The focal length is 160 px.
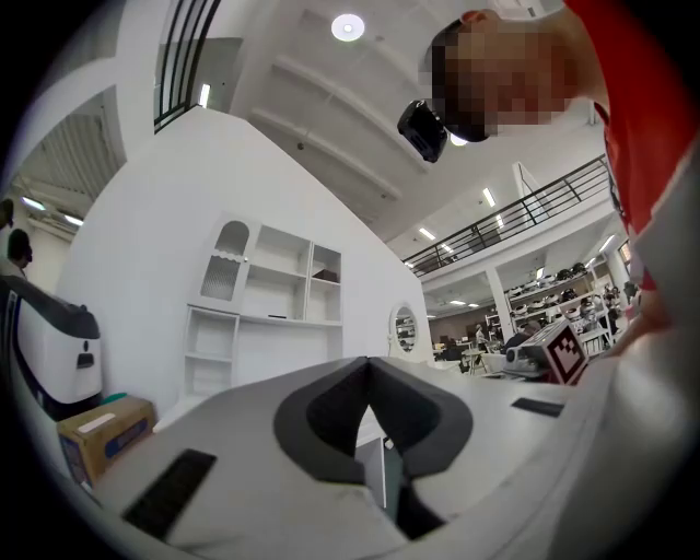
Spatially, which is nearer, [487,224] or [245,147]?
[245,147]

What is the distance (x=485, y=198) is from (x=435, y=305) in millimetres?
4201

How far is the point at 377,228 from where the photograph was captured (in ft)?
19.24

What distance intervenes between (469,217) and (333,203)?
4924 millimetres

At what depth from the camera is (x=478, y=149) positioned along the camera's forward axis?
9.433 feet

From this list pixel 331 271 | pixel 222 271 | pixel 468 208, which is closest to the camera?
pixel 222 271

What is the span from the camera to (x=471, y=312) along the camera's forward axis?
241.78 inches

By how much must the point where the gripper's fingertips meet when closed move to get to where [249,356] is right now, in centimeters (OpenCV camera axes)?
(-66.9, 43.2, 76.6)

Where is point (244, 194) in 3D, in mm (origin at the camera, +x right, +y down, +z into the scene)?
(-928, -709, 1139)

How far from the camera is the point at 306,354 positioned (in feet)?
3.65

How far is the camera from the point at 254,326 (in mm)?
955

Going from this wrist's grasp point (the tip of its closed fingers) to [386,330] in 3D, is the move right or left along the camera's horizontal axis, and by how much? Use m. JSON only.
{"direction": "right", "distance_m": 0.320}

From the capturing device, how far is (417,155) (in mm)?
3488

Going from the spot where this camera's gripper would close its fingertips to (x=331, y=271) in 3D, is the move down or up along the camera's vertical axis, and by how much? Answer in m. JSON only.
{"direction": "up", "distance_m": 0.112}

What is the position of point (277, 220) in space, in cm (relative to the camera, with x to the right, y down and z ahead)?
(-67.0, -50.1, 129.4)

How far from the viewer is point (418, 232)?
530.1 centimetres

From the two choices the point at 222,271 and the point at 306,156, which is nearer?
the point at 222,271

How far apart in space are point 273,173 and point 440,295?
18.626 feet

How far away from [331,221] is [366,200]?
3575 mm

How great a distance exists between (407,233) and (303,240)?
4.82m

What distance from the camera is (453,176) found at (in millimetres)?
3608

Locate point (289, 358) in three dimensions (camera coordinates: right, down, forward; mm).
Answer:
(-456, 548, 1028)

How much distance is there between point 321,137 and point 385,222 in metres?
3.37

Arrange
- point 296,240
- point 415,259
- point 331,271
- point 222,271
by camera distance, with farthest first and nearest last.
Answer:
point 415,259
point 331,271
point 296,240
point 222,271

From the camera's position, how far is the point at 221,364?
748 millimetres

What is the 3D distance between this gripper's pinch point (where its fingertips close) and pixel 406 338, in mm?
1914

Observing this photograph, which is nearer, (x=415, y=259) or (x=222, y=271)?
(x=222, y=271)
